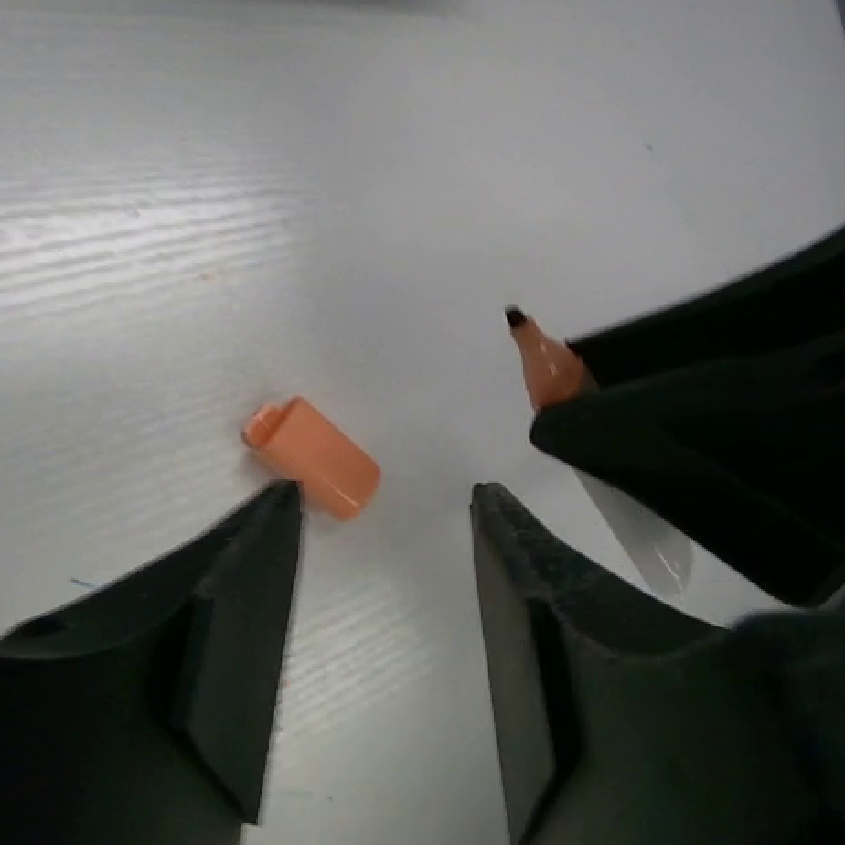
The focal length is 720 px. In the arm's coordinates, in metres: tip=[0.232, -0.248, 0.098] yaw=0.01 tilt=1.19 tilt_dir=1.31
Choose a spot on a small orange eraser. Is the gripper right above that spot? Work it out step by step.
Small orange eraser: at (291, 438)
Where the gripper would land: (232, 521)
Offset right in the picture ≈ 0.012 m
Offset up in the picture ≈ 0.025 m
Picture right, in the arm's axes = (cos(yaw), sin(yaw)) = (cos(0.01), sin(0.01)) = (1.000, 0.010)
Picture up, in the arm's axes = (-sin(yaw), cos(yaw)) = (-0.010, 1.000)
Move = offset right * picture right + offset up * picture up = 0.012 * (1.000, 0.010) + 0.025 * (-0.010, 1.000) = (0.012, 0.025) m
New position = tip + move = (0.232, -0.248) + (0.012, 0.025) = (0.244, -0.223) m
Length of the move = sqrt(0.012^2 + 0.025^2) = 0.028 m
Lined up (within 0.02 m)? 0.028 >= 0.02, so no
